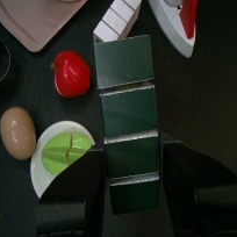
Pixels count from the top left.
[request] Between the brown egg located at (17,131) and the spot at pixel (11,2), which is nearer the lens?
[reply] brown egg located at (17,131)
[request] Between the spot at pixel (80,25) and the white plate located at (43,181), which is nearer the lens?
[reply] white plate located at (43,181)
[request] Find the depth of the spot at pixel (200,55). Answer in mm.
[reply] 400
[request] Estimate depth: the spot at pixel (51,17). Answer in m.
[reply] 0.378
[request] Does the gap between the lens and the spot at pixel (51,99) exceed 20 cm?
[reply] Yes
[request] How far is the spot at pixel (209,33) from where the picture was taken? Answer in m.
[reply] 0.410
